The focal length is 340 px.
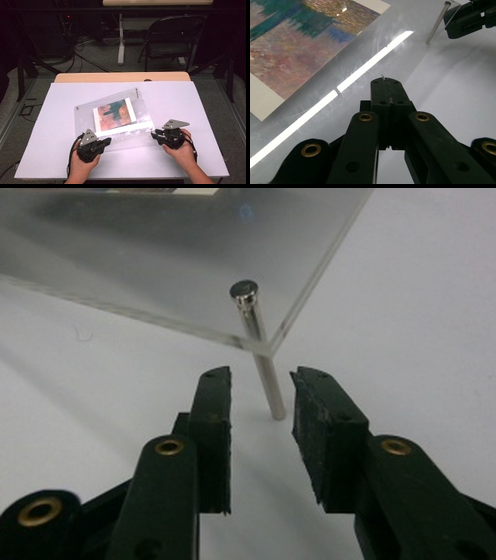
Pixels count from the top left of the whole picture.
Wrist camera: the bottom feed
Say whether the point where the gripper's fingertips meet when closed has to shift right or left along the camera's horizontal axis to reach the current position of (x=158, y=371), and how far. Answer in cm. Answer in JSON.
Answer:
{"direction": "left", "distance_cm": 4.7}

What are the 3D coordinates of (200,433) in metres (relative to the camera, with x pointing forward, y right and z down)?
(0.065, -0.009, 0.012)

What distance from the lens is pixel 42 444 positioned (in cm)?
14.0

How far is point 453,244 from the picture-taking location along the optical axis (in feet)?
0.673

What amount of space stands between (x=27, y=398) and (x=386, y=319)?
0.180m

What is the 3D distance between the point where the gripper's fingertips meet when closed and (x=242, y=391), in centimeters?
4.0

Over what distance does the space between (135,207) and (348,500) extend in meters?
0.244

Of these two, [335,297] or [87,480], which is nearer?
[87,480]

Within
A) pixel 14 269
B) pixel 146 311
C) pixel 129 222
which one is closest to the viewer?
pixel 146 311

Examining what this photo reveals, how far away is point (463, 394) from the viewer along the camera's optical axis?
149 mm

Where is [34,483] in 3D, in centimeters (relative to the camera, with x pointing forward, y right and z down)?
(13.1, -8.6, 4.4)

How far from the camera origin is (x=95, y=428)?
0.144 meters

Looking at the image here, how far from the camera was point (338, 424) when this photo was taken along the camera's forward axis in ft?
0.227

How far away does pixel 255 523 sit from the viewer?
0.399ft

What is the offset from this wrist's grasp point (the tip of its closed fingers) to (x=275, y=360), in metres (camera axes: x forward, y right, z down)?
(0.049, 0.008, -0.015)

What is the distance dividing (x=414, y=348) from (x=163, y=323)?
12.6cm

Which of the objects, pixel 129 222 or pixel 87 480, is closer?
pixel 87 480

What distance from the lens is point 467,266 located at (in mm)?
194

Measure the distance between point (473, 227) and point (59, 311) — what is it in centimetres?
25.4

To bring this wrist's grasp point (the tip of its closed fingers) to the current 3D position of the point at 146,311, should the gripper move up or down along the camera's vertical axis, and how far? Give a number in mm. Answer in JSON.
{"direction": "up", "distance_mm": 43}

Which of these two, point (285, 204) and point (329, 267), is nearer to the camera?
point (329, 267)

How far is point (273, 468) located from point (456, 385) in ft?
0.294

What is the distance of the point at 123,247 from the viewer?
0.702 feet

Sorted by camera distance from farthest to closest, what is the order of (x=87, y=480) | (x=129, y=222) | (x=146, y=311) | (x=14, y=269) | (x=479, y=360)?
(x=129, y=222), (x=14, y=269), (x=146, y=311), (x=479, y=360), (x=87, y=480)

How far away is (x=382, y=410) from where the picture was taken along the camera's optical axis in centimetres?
14.6

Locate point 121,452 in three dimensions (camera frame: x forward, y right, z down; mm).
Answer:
(138, -53, 33)

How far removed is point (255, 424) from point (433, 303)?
0.116 metres
